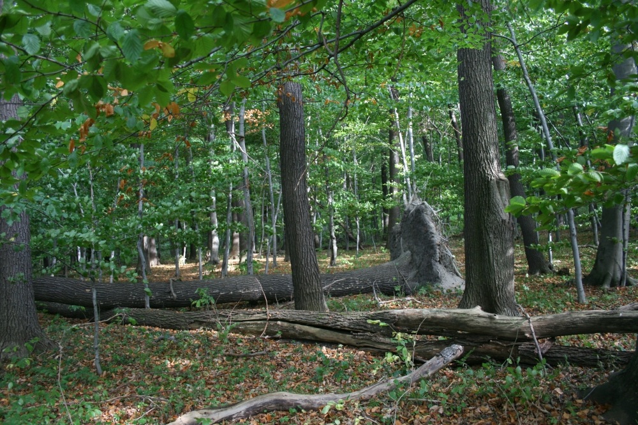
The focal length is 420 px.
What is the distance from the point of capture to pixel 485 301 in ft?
20.1

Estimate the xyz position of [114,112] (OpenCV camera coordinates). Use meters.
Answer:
(-1.28, -0.63, 2.61)

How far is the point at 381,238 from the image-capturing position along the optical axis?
36.4m

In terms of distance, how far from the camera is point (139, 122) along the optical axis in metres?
2.62

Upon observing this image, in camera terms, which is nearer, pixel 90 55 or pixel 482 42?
pixel 90 55

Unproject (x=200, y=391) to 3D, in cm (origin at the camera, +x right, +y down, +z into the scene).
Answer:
(-154, 232, 542)

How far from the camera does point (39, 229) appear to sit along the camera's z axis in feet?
28.6

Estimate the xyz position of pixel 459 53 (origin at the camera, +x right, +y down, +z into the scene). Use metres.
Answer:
(2.13, -2.41, 6.35)

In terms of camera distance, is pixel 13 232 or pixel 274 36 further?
pixel 13 232

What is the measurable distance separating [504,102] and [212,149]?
29.4 ft

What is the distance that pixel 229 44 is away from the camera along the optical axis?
5.56 ft

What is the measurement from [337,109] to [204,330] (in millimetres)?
7007

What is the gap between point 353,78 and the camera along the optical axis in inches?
295

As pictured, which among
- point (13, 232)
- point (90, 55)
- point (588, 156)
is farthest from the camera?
point (13, 232)

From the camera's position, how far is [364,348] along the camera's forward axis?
6.36m

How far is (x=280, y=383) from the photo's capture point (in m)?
5.55

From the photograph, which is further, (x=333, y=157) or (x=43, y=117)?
(x=333, y=157)

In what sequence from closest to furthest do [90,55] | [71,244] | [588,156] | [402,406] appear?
1. [90,55]
2. [588,156]
3. [402,406]
4. [71,244]

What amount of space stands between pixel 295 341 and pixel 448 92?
766 centimetres

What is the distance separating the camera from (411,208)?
12.5m

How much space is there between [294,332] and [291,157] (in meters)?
3.14

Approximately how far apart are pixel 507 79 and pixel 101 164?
9.14 m

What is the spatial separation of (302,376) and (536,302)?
506 centimetres
